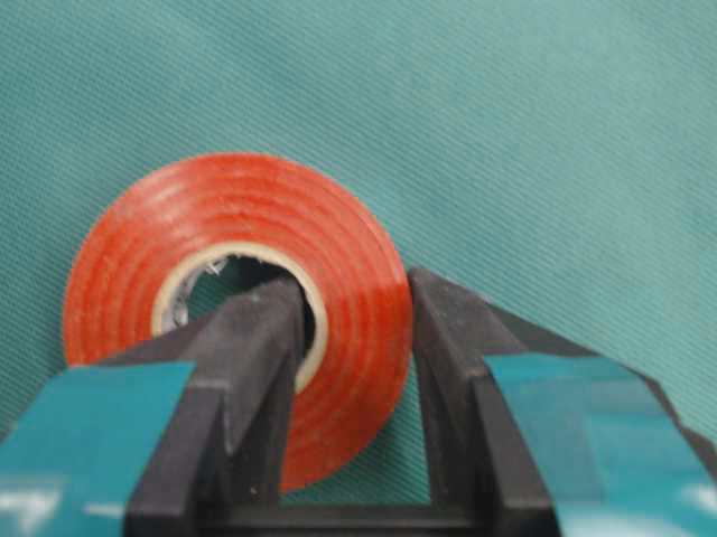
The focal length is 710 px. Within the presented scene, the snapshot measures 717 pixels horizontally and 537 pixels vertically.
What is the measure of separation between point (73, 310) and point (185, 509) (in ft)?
0.289

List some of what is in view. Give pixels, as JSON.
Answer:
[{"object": "red tape roll", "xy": [212, 255]}]

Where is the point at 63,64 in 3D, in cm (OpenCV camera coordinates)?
(-6.8, -4.7, 16.9)

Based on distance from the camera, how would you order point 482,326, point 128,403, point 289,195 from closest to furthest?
point 128,403 → point 482,326 → point 289,195

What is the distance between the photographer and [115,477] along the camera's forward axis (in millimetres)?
71

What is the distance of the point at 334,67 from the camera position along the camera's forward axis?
170mm

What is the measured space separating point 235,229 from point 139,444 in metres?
0.072

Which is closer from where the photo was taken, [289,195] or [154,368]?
[154,368]

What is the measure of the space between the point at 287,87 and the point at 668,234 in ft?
0.326

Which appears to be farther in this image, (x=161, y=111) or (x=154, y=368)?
(x=161, y=111)

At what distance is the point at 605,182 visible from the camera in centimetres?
17.3

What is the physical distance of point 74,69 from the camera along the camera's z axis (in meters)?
0.169

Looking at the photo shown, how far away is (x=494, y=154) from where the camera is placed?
0.565 ft

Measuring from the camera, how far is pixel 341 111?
0.560 feet

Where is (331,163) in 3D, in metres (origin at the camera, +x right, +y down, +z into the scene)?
(-0.004, -0.024, 0.171)

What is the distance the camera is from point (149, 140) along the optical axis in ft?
0.559

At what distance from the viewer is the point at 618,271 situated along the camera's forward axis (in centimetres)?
17.4

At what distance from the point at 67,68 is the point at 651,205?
144 millimetres
